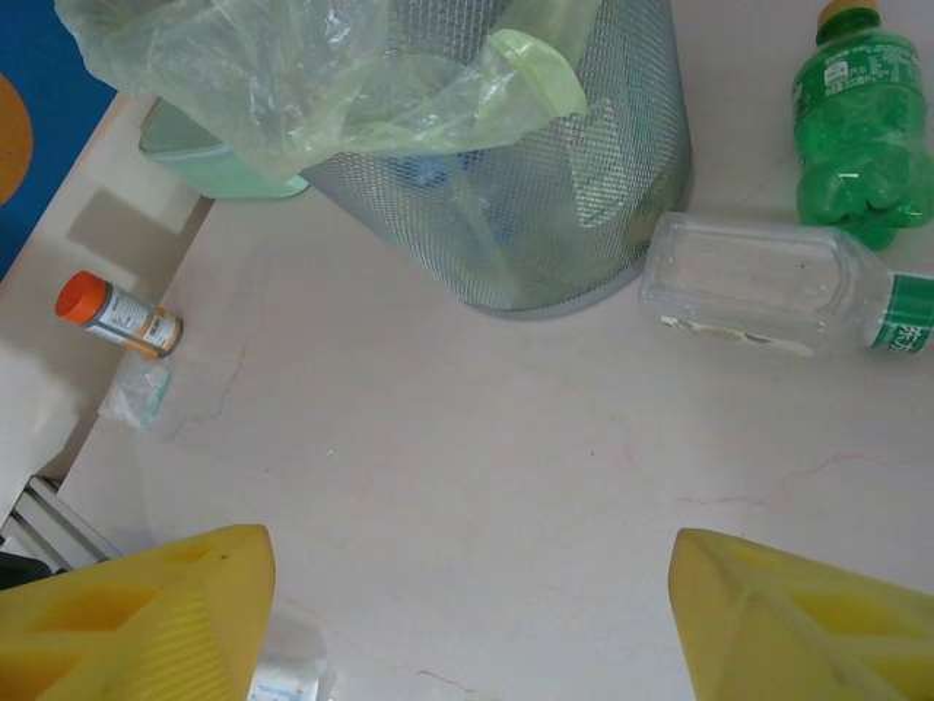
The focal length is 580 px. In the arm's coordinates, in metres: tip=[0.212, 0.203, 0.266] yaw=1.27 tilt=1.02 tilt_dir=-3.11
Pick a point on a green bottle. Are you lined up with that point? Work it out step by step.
Green bottle: pixel (861, 117)
Where the gripper would land if lowered vertically: (701, 614)
Gap right in the picture ≈ 0.130 m
Gap up in the picture ≈ 0.234 m
Picture right, in the arm's axes = (cos(yaw), sin(yaw)) = (cos(1.27), sin(1.27)) = (0.296, 0.955)
Picture up, in the arm's axes = (-sin(yaw), cos(yaw)) = (-0.955, 0.296)
Move = gap right × picture right + gap up × picture up = 0.130 × (0.296, 0.955) + 0.234 × (-0.955, 0.296) = (-0.185, 0.193) m
Target = tip + move = (0.212, 0.203) + (-0.185, 0.193) = (0.027, 0.396) m
Distance to move = √((-0.185)² + 0.193²) = 0.267 m
Lined up (within 0.02 m)? 0.267 ≥ 0.02, so no
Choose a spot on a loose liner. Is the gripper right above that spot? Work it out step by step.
Loose liner: pixel (292, 73)
Where the gripper would land if lowered vertically: (701, 614)
Gap right in the picture ≈ -0.056 m
Gap up in the picture ≈ 0.142 m
Picture right, in the arm's axes = (cos(yaw), sin(yaw)) = (cos(1.27), sin(1.27)) = (0.296, 0.955)
Picture up, in the arm's axes = (-sin(yaw), cos(yaw)) = (-0.955, 0.296)
Move = gap right × picture right + gap up × picture up = -0.056 × (0.296, 0.955) + 0.142 × (-0.955, 0.296) = (-0.152, -0.011) m
Target = tip + move = (0.212, 0.203) + (-0.152, -0.011) = (0.060, 0.192) m
Distance to move = √((-0.152)² + (-0.011)²) = 0.152 m
Lined up (within 0.02 m)? 0.152 ≥ 0.02, so no
